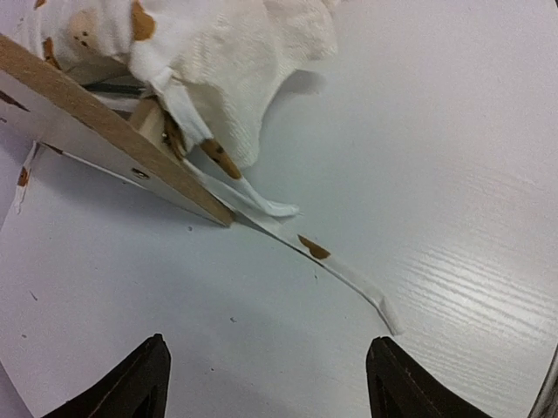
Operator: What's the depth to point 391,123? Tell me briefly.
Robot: Close to 24.1 cm.
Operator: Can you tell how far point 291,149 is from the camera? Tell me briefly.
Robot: The depth is 25.8 cm.
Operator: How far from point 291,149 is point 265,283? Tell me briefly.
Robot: I get 11.6 cm.
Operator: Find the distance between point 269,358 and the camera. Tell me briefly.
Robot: Roughly 20.3 cm.
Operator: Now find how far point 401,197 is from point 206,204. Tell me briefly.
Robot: It comes to 14.8 cm.
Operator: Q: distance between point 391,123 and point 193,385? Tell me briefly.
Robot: Approximately 28.1 cm.
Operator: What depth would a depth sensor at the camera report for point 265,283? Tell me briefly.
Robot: The depth is 22.4 cm.
